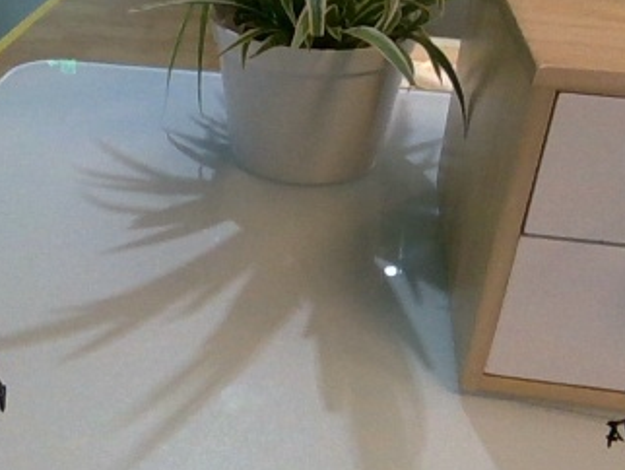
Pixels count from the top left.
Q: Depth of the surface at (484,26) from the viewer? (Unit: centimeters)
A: 51.1
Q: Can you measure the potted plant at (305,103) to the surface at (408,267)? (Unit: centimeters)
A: 15.1
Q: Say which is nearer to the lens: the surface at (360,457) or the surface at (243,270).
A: surface at (360,457)
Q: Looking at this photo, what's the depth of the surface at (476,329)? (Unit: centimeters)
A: 44.9
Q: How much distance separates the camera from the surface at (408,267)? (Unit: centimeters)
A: 59.6
